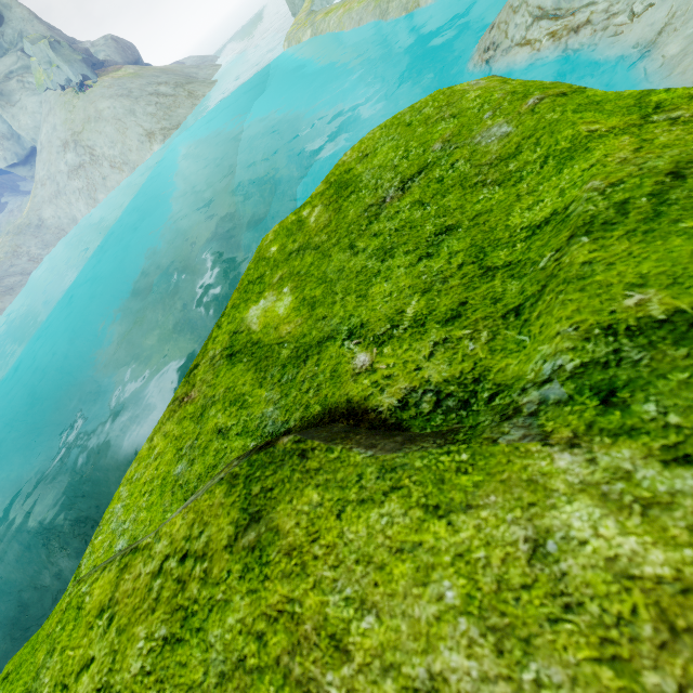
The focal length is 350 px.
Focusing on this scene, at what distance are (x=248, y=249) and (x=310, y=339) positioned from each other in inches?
760

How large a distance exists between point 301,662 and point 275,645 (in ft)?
0.19

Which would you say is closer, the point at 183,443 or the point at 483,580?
the point at 483,580

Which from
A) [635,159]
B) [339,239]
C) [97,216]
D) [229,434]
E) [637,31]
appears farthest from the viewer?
[97,216]

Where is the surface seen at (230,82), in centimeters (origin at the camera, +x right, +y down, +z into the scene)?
(-1189, -2694, 3541)

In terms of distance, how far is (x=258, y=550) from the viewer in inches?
25.7

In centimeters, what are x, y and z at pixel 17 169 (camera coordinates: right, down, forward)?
(-3820, -2058, 4028)

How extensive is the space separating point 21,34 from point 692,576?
195 feet

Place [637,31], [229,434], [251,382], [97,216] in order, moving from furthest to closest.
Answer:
[97,216] → [637,31] → [251,382] → [229,434]

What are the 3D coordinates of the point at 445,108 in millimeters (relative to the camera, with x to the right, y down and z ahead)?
(373, -896, 1306)

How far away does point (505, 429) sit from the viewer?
598mm

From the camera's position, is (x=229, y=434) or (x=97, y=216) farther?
(x=97, y=216)

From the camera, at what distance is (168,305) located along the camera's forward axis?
894 inches

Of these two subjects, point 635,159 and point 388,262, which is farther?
point 388,262

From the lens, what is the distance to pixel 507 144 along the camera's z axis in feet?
3.55

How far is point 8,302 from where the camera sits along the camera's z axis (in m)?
26.0

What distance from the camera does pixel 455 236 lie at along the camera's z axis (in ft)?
3.47

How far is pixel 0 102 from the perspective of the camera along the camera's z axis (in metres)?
34.4

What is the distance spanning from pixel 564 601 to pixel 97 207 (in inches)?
1602

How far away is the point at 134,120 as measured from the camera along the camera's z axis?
31.2 metres

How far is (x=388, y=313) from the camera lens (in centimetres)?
105

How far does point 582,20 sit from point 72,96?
43.6 meters

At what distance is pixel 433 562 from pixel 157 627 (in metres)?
0.59
